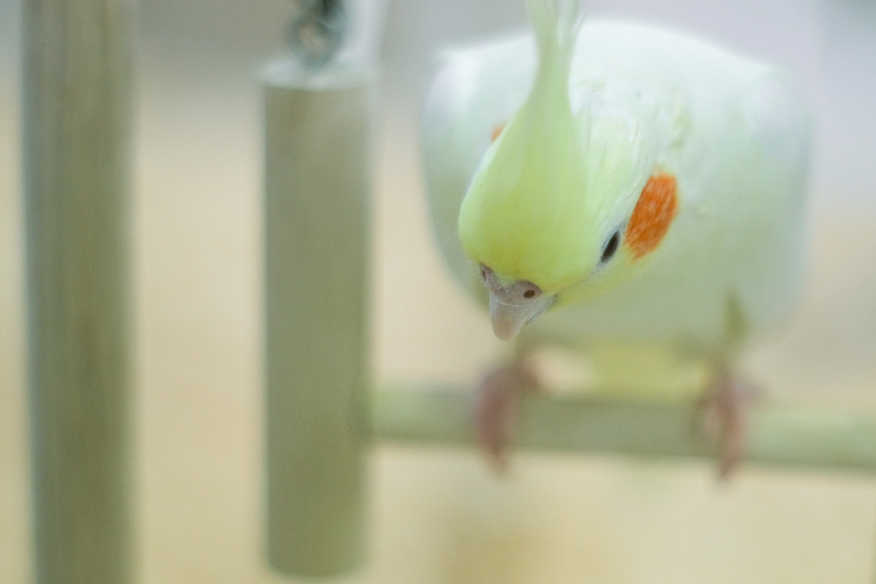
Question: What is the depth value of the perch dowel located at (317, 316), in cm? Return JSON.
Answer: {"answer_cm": 31.5}

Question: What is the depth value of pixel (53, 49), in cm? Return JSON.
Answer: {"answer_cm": 26.9}

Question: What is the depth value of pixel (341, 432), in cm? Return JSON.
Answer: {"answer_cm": 32.3}

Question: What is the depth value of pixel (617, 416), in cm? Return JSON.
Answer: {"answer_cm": 32.5}

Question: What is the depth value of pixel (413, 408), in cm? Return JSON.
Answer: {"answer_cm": 33.0}

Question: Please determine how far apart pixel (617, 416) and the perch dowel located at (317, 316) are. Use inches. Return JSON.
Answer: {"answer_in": 2.4}

